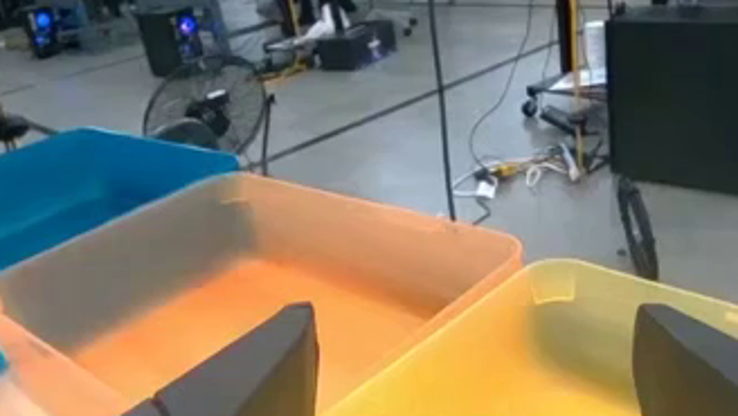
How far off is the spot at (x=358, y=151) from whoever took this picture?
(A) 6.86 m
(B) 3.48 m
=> (B) 3.48 m
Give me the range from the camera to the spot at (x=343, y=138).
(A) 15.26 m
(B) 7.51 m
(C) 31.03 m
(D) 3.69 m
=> (D) 3.69 m
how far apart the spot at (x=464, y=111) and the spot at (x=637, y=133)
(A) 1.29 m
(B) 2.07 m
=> (A) 1.29 m
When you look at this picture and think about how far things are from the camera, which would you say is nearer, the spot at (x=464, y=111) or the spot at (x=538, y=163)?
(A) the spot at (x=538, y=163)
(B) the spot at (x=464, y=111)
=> (A) the spot at (x=538, y=163)
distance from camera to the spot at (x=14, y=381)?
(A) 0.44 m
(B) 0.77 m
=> (A) 0.44 m
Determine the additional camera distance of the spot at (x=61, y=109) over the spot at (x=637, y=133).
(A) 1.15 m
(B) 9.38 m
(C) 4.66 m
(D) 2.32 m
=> (D) 2.32 m
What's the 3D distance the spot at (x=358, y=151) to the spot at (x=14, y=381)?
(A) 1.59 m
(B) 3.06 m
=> (B) 3.06 m
